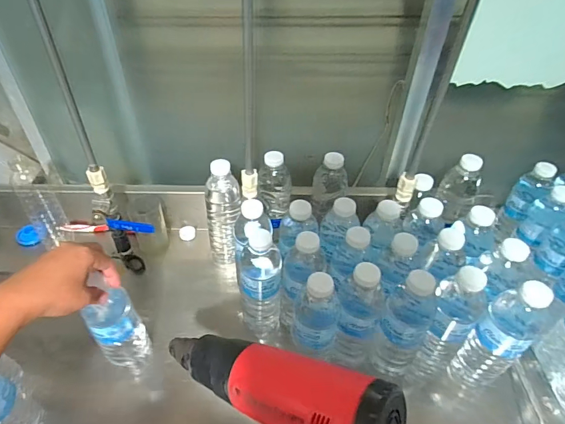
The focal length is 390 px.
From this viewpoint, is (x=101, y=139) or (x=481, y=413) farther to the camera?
(x=101, y=139)

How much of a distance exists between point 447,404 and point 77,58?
0.82 meters

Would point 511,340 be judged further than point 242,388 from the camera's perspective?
Yes

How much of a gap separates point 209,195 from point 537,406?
576mm

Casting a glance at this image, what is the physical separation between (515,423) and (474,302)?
190 mm

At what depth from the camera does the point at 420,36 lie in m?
0.60

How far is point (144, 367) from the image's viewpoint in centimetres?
59.7

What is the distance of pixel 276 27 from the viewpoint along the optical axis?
84.3 cm

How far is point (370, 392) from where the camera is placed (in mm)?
311

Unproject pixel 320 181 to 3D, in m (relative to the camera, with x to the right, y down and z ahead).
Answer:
(0.063, -0.052, 0.670)

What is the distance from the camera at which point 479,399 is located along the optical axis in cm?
58.5

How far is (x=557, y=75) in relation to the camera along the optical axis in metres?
0.67

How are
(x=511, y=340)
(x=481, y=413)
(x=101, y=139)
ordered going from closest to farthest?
(x=511, y=340) → (x=481, y=413) → (x=101, y=139)

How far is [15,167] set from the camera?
634 mm

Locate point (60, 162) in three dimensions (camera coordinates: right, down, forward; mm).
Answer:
(-475, -106, 806)

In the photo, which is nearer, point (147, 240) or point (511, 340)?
point (511, 340)

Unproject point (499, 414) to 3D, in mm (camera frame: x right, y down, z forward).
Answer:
(303, 283, 573)

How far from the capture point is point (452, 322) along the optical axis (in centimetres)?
52.3

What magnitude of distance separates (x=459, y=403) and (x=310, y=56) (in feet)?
2.40

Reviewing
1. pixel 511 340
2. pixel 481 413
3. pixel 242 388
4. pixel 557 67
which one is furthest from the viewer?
pixel 557 67

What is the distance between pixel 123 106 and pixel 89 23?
14.7cm

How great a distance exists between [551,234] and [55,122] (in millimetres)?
930

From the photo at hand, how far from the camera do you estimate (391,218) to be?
56.8 cm
